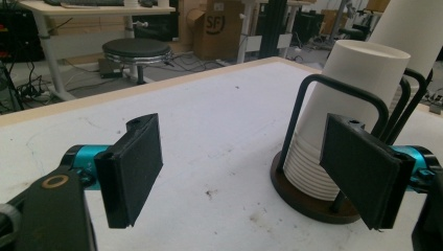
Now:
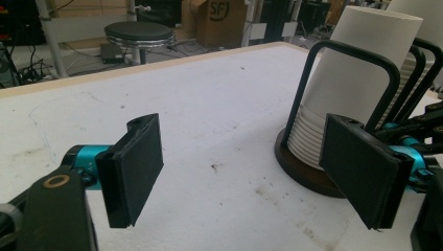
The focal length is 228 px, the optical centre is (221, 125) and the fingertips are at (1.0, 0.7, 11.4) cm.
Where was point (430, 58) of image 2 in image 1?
[415, 83]
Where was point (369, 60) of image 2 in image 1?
[358, 95]
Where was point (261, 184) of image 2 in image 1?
[255, 210]
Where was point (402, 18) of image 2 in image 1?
[390, 56]
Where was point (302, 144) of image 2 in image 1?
[298, 173]
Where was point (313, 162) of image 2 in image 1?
[310, 191]
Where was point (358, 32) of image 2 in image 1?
[349, 69]
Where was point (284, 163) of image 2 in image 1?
[280, 189]
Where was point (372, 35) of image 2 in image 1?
[361, 72]
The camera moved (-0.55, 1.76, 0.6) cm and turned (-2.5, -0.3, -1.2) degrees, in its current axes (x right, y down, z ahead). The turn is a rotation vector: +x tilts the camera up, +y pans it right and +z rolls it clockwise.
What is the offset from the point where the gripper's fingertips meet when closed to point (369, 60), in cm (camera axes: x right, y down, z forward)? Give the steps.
Same point in image 1: (358, 95)
Lens distortion: small
With the camera's turn undone = (358, 95) rotated by (2.5, 0.3, 1.2) degrees = (361, 88)
Shift in y = 88 - 60 = 28 px
Pixels from centre = 88 - 125 = -37 px
Depth = (focal length * move down - pixels from centre * move ahead) / shift = (228 * 1.76 - (-37) * 0.6) / 28 = (401.28 - (-22.2)) / 28 = 423.48 / 28 = 15.1 cm
Right of the camera = (x - centre x) * depth / focal length = (369 - 221) * 15.1 / 228 = 9.8 cm
Down from the camera = (y - centre y) * depth / focal length = (60 - 125) * 15.1 / 228 = -4.3 cm
From the fingertips = (right, down, depth) - fingertips = (9.8, -4.3, 15.1) - (1.0, 0.7, 11.4) = (8.8, -5.0, 3.7) cm
If I closed now, would that point be between the fingertips? no
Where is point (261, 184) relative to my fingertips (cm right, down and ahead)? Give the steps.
Same point in image 1: (255, 210)
Lens distortion: small
With the camera's turn undone = (255, 210) rotated by (2.5, 0.3, 1.2) degrees = (254, 200)
Shift in y = 200 - 184 = 16 px
Pixels from centre = 200 - 125 = 75 px
Depth = (focal length * move down - pixels from centre * move ahead) / shift = (228 * 1.76 - 75 * 0.6) / 16 = (401.28 - 45) / 16 = 356.28 / 16 = 22.3 cm
Right of the camera = (x - centre x) * depth / focal length = (261 - 221) * 22.3 / 228 = 3.9 cm
Down from the camera = (y - centre y) * depth / focal length = (184 - 125) * 22.3 / 228 = 5.8 cm
From the fingertips = (right, down, depth) - fingertips = (3.9, 5.8, 22.3) - (1.0, 0.7, 11.4) = (2.9, 5.1, 10.9) cm
If I closed now, would that point be between the fingertips? no
